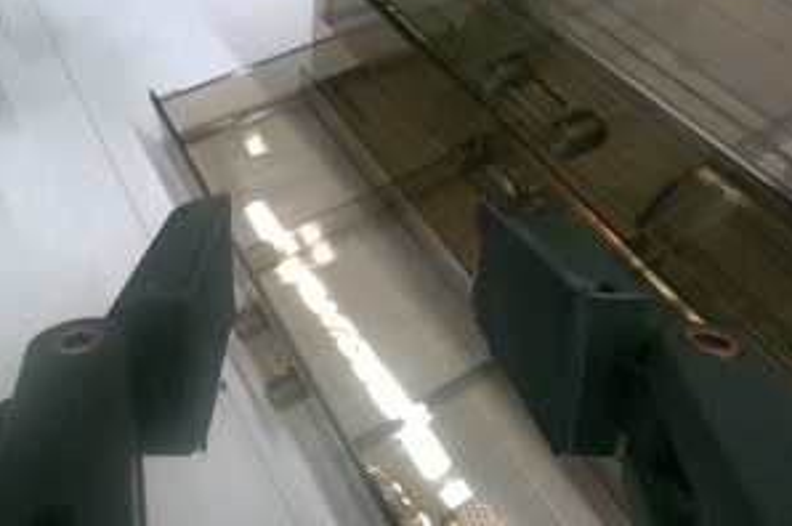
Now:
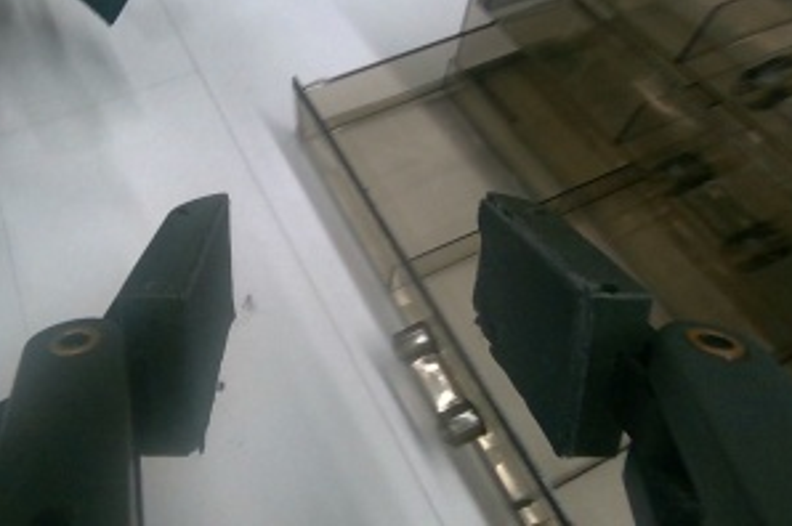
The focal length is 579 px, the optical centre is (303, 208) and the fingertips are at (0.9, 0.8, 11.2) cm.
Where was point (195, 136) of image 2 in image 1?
[69, 149]
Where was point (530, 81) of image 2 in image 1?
[382, 89]
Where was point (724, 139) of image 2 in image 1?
[518, 137]
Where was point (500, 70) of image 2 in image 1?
[354, 79]
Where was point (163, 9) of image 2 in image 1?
[47, 32]
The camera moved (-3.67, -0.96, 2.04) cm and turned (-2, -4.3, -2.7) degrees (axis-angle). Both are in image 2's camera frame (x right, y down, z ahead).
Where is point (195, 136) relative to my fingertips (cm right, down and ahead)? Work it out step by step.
Match in image 1: (69, 149)
Lens distortion: small
With the camera's turn undone = (69, 149) rotated by (2, 4.3, 2.7) degrees = (121, 121)
Parallax in x = 121 - 195 = -74 px
Pixels from centre = 121 - 303 = -182 px
Depth = (focal length × move right - pixels from centre × move ahead) / parallax = (579 × (-3.67) - (-182) × 2.04) / (-74) = (-2124.93 - (-371.28)) / (-74) = -1753.65 / (-74) = 23.7 cm
Right of the camera = (x - centre x) × depth / focal length = (195 - 303) × 23.7 / 579 = -4.4 cm
Down from the camera = (y - centre y) × depth / focal length = (136 - 208) × 23.7 / 579 = -2.9 cm
Offset = (right, down, depth) - fingertips = (-4.4, -2.9, 23.7) - (0.9, 0.8, 11.2) = (-5.3, -3.7, 12.5) cm
Would the fingertips close on that exact spot? no
